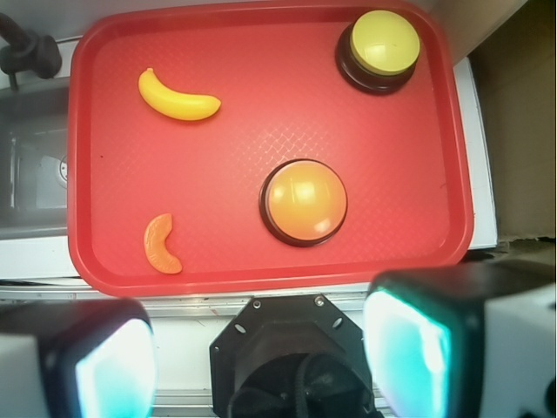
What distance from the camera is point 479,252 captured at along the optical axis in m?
0.31

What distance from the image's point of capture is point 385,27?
272mm

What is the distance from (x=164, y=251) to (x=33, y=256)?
0.16 metres

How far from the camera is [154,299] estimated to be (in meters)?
0.29

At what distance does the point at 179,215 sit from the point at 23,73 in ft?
0.86

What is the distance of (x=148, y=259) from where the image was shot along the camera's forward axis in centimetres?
27.9

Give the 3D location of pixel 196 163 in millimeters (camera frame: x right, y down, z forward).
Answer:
(-71, -52, 296)

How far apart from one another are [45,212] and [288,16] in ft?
1.12

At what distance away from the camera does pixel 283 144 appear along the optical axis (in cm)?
29.8

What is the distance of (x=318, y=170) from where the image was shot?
10.47 inches

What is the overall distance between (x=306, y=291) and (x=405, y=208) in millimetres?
134

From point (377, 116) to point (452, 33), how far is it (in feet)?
0.40

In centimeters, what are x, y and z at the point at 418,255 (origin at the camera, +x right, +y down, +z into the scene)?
(16.0, 4.4, 29.3)

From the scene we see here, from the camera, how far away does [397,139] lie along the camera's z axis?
30.0cm

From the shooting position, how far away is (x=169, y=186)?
0.966 ft

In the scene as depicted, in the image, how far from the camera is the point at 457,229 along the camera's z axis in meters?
0.29

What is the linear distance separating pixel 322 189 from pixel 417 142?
130 millimetres

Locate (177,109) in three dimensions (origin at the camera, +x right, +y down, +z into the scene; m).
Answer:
(-0.088, -0.105, 0.287)
